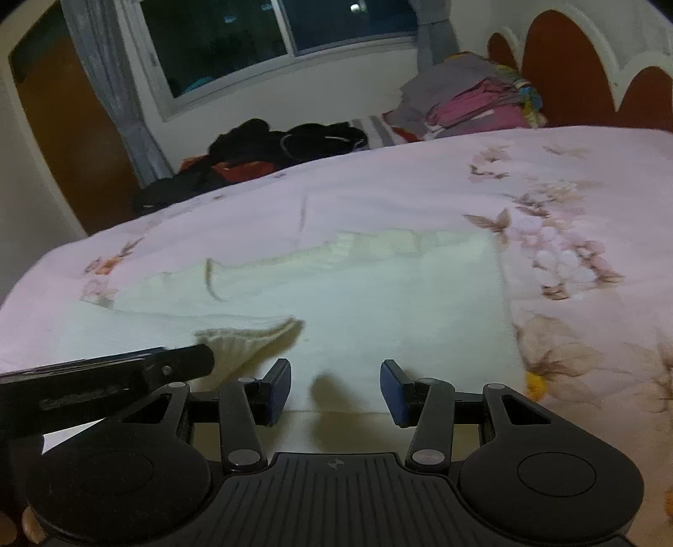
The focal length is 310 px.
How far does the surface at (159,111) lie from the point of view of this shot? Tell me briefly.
That's 58.7in.
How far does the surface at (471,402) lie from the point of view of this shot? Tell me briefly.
That's 3.3in.
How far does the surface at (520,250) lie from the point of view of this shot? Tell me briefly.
That's 9.4in.
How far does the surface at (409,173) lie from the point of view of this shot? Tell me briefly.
That's 14.3in.
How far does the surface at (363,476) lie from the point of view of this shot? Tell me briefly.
That's 2.0in.
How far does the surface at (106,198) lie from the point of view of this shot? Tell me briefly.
That's 70.2in.
